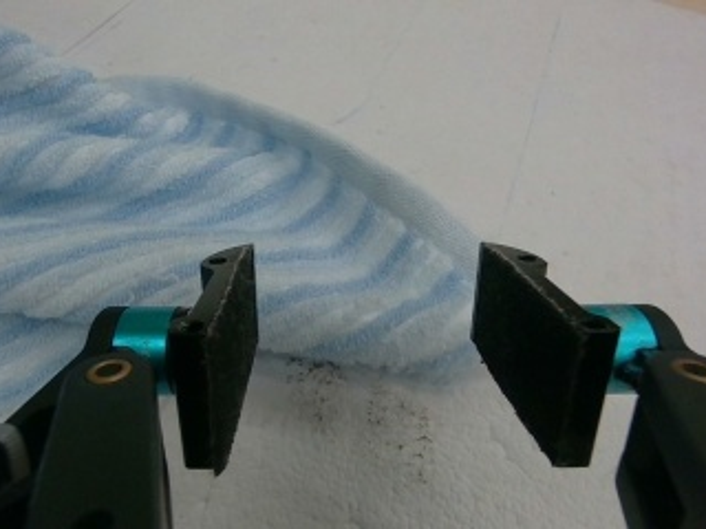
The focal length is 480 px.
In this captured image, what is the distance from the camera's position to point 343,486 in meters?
0.131

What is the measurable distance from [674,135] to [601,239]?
0.262ft

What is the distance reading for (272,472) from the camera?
130mm

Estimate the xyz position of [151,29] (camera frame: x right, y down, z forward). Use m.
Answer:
(-0.099, -0.115, 0.226)

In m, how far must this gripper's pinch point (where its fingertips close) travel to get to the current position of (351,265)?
0.045

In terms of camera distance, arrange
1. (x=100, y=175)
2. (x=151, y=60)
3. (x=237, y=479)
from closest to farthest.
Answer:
(x=237, y=479) < (x=100, y=175) < (x=151, y=60)

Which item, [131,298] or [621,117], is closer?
[131,298]

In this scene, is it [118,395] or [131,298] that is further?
[131,298]

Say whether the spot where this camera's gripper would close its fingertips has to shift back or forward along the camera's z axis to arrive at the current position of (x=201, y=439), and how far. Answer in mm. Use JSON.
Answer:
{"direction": "back", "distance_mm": 43}

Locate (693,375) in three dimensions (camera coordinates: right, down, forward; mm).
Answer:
(46, 15, 68)

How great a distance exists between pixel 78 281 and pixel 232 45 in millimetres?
146

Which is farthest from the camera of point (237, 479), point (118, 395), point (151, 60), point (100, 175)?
point (151, 60)

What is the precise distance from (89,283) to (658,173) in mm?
224

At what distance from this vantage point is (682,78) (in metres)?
0.250

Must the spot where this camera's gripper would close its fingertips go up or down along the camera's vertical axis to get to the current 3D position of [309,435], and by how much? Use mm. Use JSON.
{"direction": "down", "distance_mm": 42}

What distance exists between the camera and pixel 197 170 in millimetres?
164

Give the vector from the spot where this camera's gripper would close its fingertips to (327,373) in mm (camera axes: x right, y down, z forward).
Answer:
(-8, 26, 32)

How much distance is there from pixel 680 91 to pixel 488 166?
0.120 metres

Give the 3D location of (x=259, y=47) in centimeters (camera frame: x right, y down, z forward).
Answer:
(-4.5, -10.5, 22.7)

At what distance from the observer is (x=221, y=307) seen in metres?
0.075

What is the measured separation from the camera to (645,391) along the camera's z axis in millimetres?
69

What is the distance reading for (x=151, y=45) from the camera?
0.220 m

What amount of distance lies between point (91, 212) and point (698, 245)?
223mm

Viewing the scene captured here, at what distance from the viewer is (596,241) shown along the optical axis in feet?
0.615

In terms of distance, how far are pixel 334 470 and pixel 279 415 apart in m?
0.022

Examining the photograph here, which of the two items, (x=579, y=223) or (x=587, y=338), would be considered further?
(x=579, y=223)

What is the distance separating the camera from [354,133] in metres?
0.203
